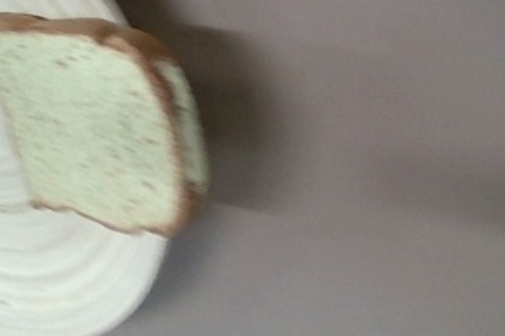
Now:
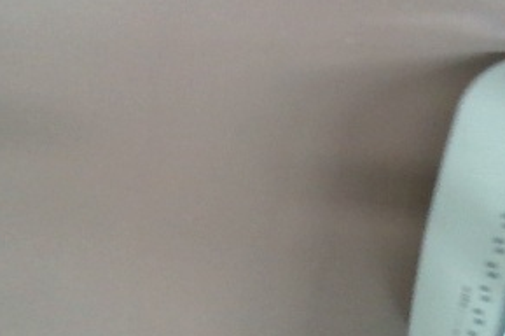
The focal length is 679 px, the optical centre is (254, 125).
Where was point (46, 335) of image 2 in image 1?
out of view
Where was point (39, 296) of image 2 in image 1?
out of view
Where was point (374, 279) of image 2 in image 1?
out of view
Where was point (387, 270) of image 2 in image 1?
out of view
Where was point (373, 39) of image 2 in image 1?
out of view
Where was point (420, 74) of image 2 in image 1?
out of view
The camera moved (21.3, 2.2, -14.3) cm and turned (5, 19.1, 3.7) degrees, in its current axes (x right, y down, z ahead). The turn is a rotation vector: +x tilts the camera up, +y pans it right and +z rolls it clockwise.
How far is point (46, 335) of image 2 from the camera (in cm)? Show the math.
Match in image 1: out of view, so can't triangulate
Estimated depth ≈ 52.0 cm
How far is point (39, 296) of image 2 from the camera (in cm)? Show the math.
Match in image 1: out of view, so can't triangulate
Estimated depth ≈ 51.0 cm
